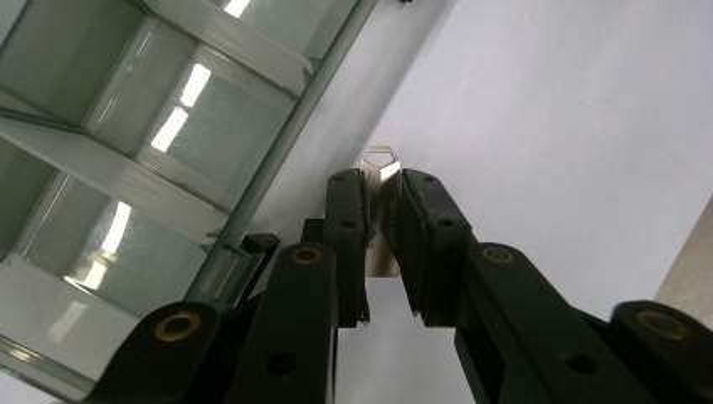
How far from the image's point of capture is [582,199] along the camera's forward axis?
13.9 centimetres

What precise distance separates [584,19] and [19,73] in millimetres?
179

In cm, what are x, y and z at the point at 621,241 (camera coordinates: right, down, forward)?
(10.3, 1.5, 14.1)

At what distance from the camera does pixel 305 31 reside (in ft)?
0.418

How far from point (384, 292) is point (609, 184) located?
0.096m

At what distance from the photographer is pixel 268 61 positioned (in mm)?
103

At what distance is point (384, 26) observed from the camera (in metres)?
0.130

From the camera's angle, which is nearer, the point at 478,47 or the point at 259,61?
the point at 259,61

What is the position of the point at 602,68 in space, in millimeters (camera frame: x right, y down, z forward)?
(93, -51, 137)

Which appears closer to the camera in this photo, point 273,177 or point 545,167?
point 273,177

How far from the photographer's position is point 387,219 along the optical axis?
96 mm

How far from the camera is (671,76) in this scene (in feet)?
0.457

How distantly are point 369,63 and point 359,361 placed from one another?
0.108 metres

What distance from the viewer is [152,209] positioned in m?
0.089

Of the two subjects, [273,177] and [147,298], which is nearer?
[273,177]

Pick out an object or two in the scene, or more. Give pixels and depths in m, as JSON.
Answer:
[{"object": "box wall", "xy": [278, 160], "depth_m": 0.094}]

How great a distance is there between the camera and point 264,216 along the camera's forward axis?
0.424ft
